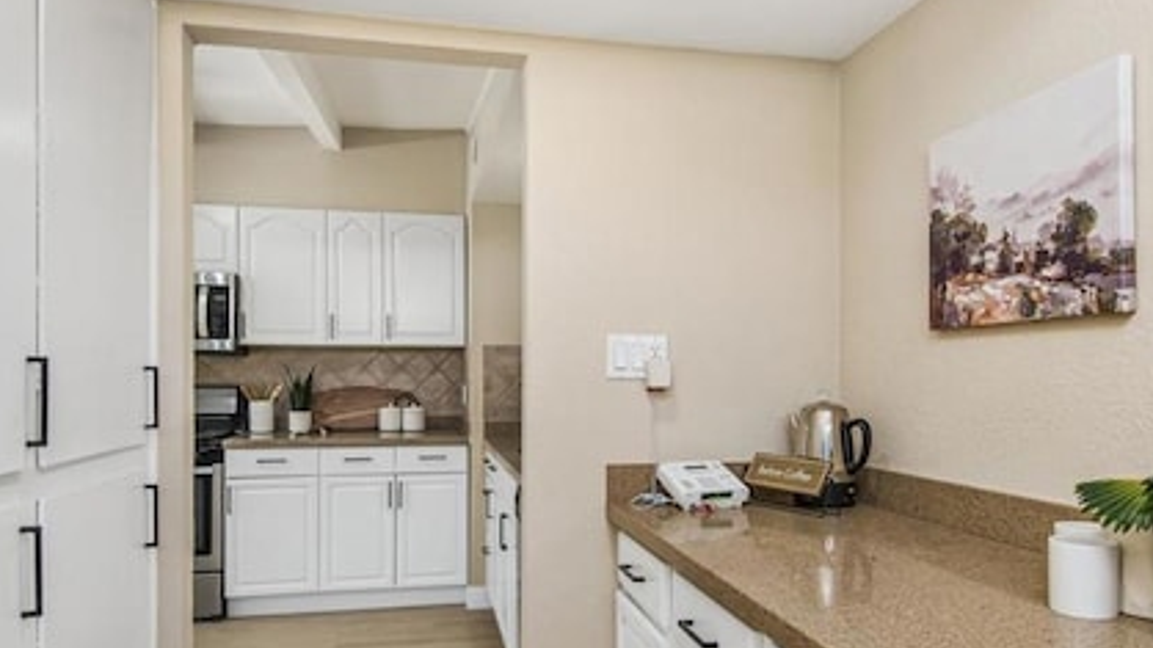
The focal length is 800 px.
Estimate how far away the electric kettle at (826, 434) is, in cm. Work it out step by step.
Endpoints: (788, 438), (873, 438)
Physical span ≈ 22.6 cm
Apparent span = 873 − 788 = 85 px
Distance = focal length × physical span / apparent span = 800 × 22.6 / 85 = 212.7 cm
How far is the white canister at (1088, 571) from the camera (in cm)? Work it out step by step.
Endpoints: (1083, 521), (1083, 620)
Physical span ≈ 14.7 cm
Apparent span = 620 − 521 = 99 px
Distance = focal length × physical span / apparent span = 800 × 14.7 / 99 = 118.8 cm
